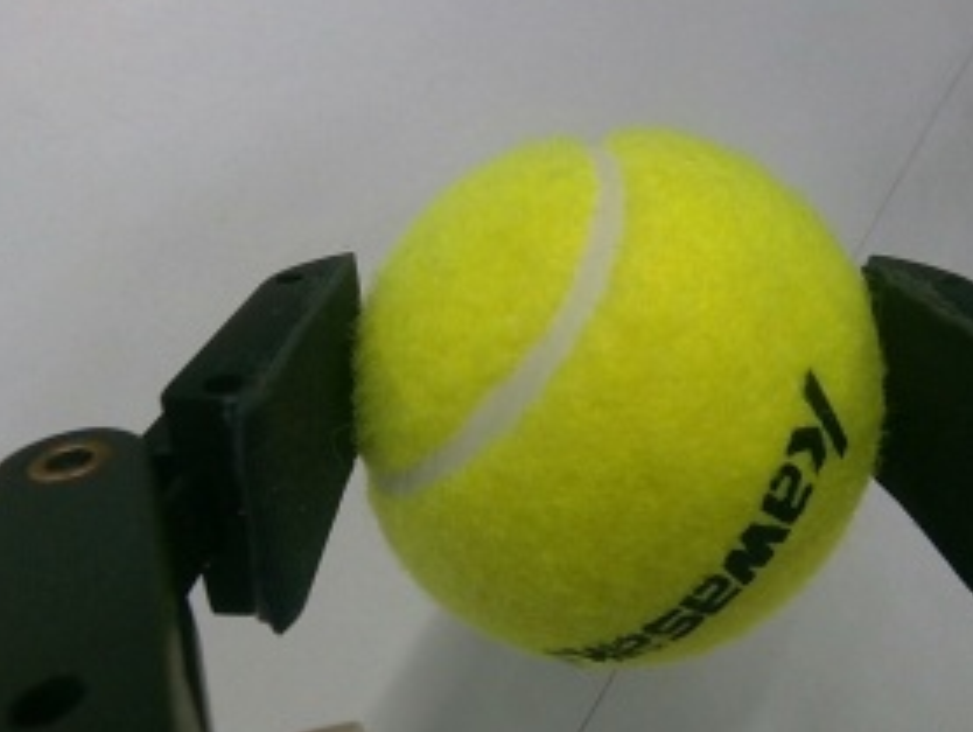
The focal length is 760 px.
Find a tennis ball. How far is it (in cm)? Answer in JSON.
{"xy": [617, 369], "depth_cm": 7.7}
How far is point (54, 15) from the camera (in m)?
0.236
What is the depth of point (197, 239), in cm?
20.2
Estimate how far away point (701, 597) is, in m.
0.085
